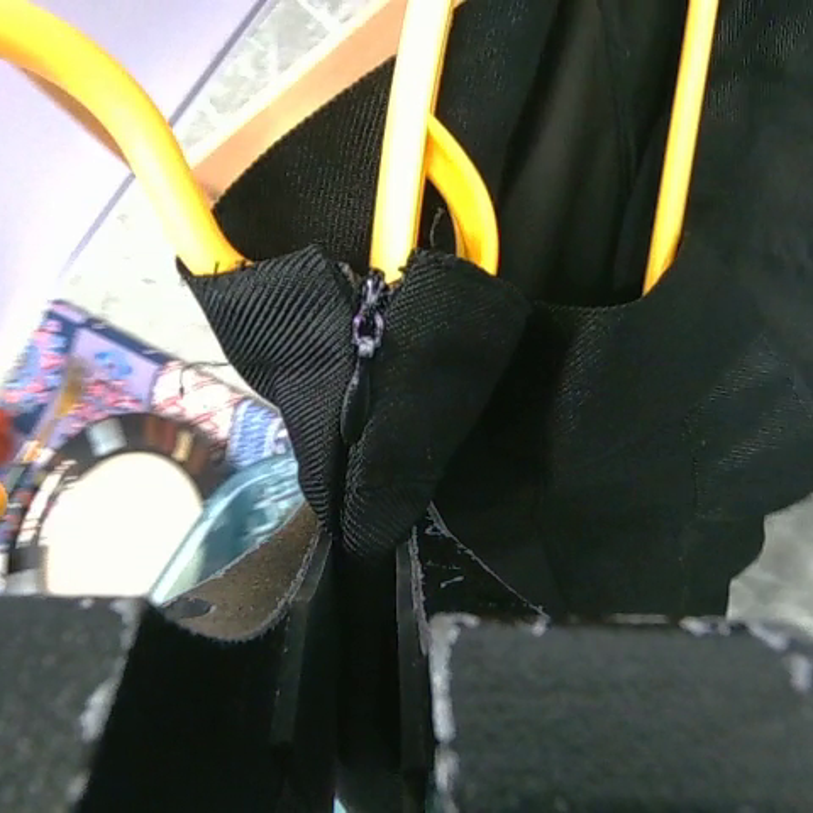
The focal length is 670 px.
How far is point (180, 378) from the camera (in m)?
0.57
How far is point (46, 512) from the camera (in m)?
0.57
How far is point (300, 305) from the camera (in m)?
0.10
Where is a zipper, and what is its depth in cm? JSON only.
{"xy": [366, 329], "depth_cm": 9.8}
